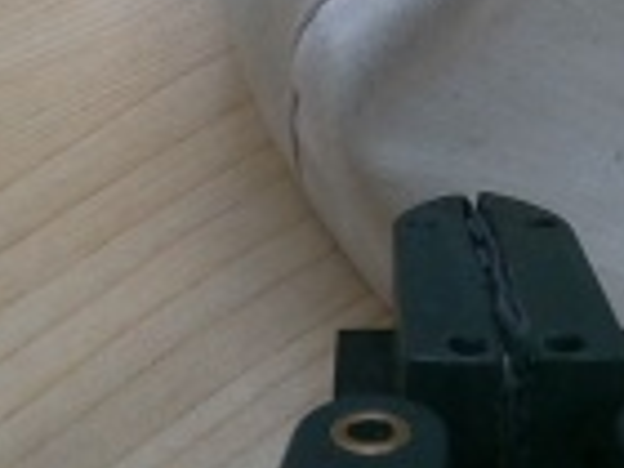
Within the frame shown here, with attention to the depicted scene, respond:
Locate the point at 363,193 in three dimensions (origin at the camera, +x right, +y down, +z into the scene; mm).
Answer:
(7, -5, 124)

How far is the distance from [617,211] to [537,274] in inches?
1.64

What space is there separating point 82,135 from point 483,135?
0.09m

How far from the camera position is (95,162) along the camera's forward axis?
0.591 ft

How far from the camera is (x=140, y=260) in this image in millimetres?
168

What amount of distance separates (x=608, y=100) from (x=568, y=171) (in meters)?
0.01

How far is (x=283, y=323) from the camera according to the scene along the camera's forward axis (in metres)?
0.16

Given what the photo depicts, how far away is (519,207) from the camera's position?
109mm

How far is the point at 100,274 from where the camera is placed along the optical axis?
0.17 meters

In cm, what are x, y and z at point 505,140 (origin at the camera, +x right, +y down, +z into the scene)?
(2.4, -1.1, 11.7)

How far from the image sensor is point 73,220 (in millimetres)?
173

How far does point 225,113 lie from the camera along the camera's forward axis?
186 mm

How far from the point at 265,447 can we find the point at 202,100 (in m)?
0.07

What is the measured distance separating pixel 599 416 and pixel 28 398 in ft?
0.34

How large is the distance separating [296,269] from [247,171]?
2.3cm

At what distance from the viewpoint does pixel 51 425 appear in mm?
152

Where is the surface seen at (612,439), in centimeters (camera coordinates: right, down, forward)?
(2.3, 1.6, 7.2)

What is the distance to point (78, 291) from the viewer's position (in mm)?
165
